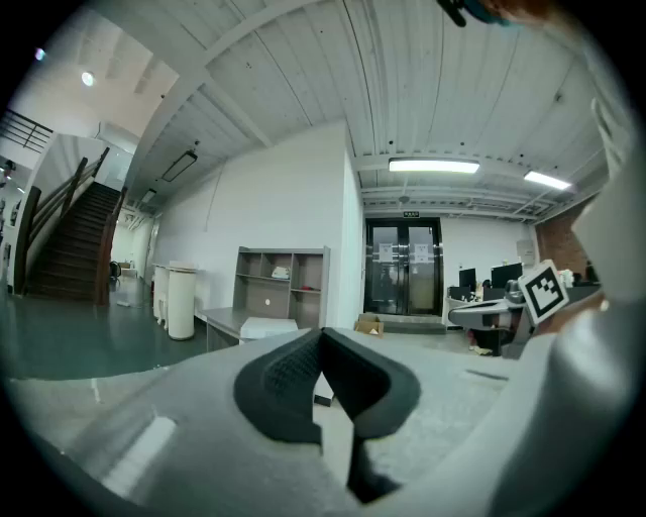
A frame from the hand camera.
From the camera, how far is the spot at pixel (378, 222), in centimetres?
375.7
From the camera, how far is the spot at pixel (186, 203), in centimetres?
229.9
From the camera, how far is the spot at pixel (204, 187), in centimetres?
211.4
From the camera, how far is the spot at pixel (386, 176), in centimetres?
240.7
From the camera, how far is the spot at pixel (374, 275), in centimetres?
358.7
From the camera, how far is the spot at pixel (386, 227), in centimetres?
368.4
